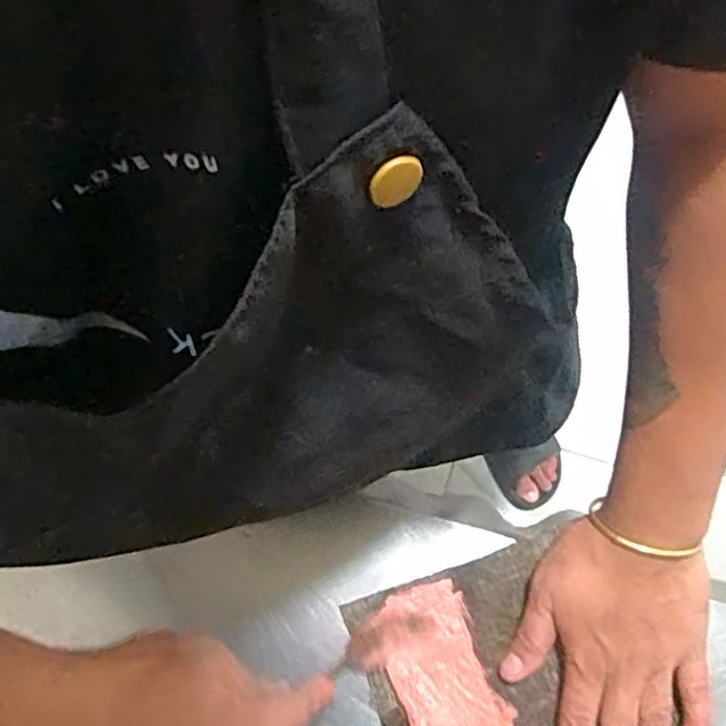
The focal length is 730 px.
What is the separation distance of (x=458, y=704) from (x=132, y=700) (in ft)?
0.642

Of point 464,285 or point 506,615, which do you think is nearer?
point 464,285

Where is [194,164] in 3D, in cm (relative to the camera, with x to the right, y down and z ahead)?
(-3.9, -4.7, 18.7)

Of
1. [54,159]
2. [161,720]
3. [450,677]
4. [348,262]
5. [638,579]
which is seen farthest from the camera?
[450,677]

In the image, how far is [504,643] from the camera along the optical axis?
0.441 metres

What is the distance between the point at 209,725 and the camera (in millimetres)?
336

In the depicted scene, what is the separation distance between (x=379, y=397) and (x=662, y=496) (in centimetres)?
18.9

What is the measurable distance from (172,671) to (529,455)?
37.40 inches

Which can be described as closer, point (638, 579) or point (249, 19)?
point (249, 19)

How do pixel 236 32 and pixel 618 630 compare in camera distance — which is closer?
pixel 236 32

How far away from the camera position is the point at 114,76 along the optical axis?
0.554 ft

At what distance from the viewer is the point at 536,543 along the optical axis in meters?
0.460

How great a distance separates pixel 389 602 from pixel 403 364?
0.236 metres

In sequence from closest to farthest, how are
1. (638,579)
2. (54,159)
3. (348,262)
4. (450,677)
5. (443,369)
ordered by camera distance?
(54,159)
(348,262)
(443,369)
(638,579)
(450,677)

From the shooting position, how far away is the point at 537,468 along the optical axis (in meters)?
1.210

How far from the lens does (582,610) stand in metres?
0.405

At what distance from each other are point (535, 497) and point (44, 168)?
111.7cm

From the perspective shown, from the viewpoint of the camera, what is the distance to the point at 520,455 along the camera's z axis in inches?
48.07

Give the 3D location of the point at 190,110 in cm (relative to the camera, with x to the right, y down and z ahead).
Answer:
(-3.7, -5.5, 17.5)

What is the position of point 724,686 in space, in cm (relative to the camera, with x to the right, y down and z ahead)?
(22.8, 20.4, 41.7)

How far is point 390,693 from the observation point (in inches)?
17.55

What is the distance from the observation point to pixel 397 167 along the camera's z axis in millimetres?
194
